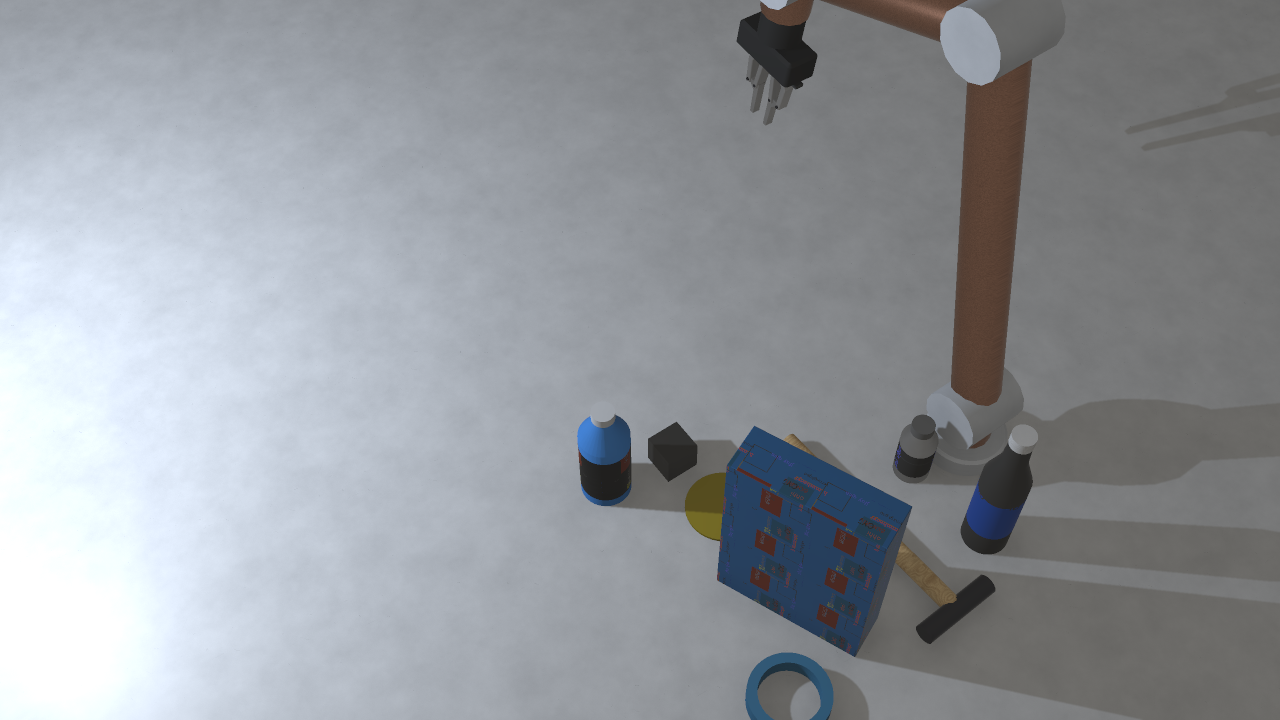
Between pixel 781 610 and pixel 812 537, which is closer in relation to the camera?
pixel 812 537

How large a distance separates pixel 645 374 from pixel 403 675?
0.53m

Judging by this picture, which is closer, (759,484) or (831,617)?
(759,484)

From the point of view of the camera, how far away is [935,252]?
200.4 cm

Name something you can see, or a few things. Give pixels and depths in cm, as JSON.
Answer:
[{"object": "bottle", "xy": [916, 450], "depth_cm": 171.1}]

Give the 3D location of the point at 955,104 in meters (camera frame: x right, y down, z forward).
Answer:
(0.511, -0.414, 2.189)

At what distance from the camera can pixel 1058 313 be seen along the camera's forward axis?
193.5 centimetres

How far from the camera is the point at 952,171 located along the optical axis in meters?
2.10

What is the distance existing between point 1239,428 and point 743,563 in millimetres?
728

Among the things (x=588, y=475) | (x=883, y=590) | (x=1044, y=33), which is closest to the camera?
(x=1044, y=33)

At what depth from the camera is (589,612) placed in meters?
1.67

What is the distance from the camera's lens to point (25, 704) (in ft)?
5.25

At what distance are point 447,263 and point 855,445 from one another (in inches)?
25.82

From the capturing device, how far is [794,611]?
5.348ft

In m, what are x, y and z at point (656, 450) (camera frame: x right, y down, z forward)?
(0.021, 0.117, 1.753)

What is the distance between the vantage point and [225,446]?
5.941 ft

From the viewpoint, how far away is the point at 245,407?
6.062 ft

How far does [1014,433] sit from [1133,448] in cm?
34.9
